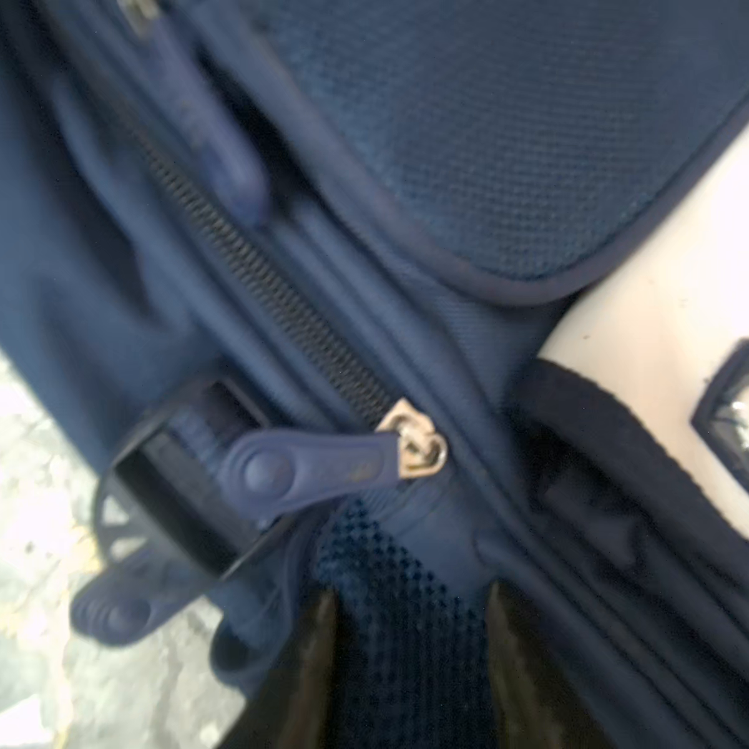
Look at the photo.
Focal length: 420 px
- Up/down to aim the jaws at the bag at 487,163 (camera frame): Up.
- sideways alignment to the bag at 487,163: Right 1.4 cm.
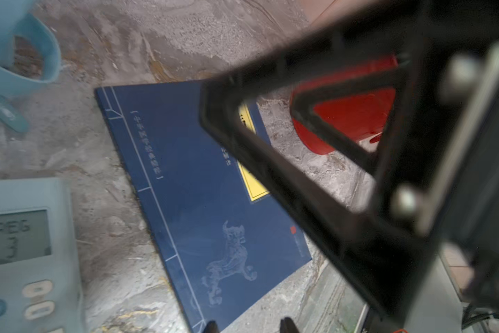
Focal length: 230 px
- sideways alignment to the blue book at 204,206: Left 3.4 cm.
